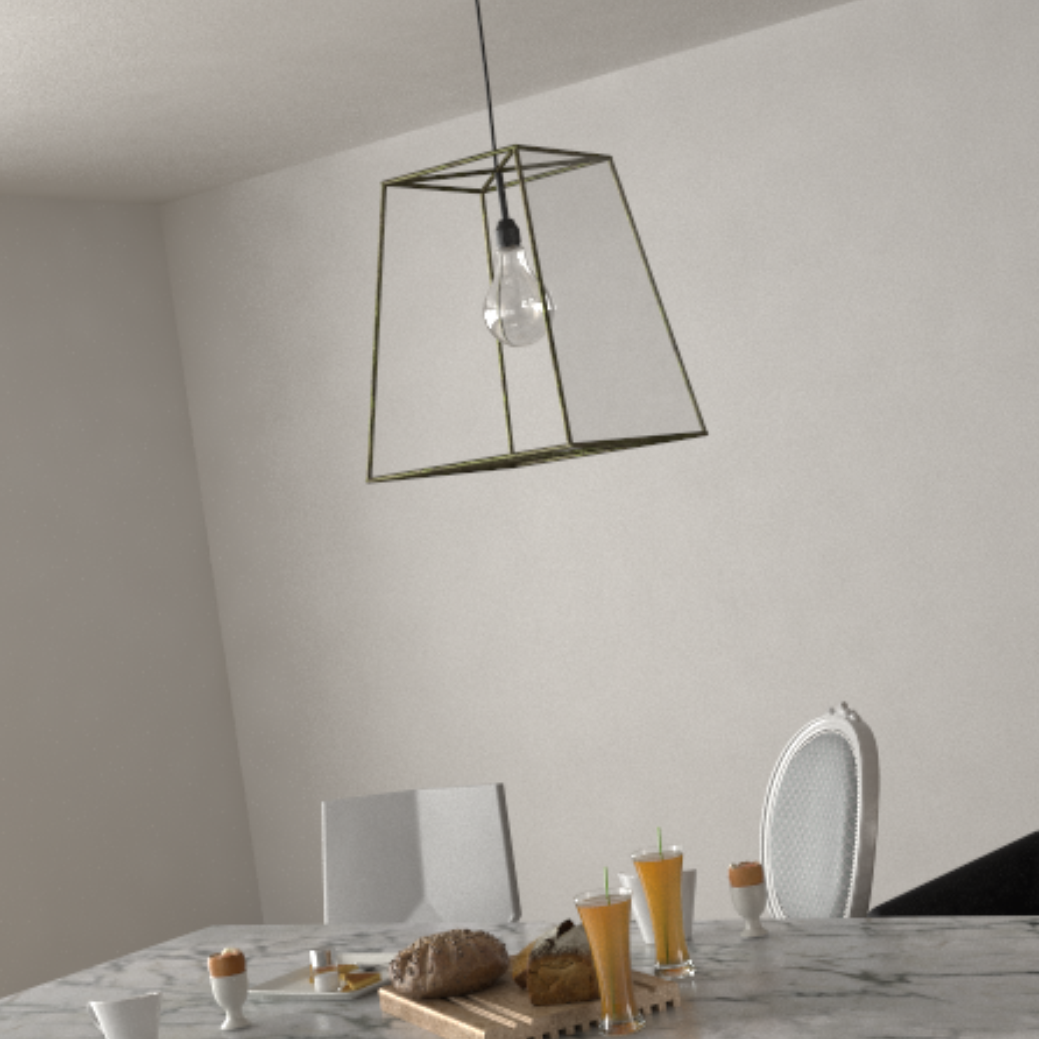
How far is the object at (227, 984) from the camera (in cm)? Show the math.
Endpoints: (225, 947), (235, 1029)
True size ~ 11.0 cm
Size in pixels = sqrt((235 - 225)**2 + (1029 - 947)**2) = 83 px
Focal length ~ 2070 px
Distance = focal length * true size / size in pixels = 2070 * 11.0 / 83 = 274.3 cm
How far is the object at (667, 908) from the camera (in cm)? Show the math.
Endpoints: (657, 835), (682, 978)
True size ~ 18.8 cm
Size in pixels = sqrt((682 - 657)**2 + (978 - 835)**2) = 145 px
Distance = focal length * true size / size in pixels = 2070 * 18.8 / 145 = 268.4 cm
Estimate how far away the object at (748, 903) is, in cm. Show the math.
Endpoints: (745, 861), (753, 937)
True size ~ 10.5 cm
Size in pixels = sqrt((753 - 745)**2 + (937 - 861)**2) = 76 px
Distance = focal length * true size / size in pixels = 2070 * 10.5 / 76 = 286.0 cm
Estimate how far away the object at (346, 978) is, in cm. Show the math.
Endpoints: (311, 980), (381, 980)
True size ~ 10.0 cm
Size in pixels = 381 - 311 = 70 px
Distance = focal length * true size / size in pixels = 2070 * 10.0 / 70 = 295.7 cm
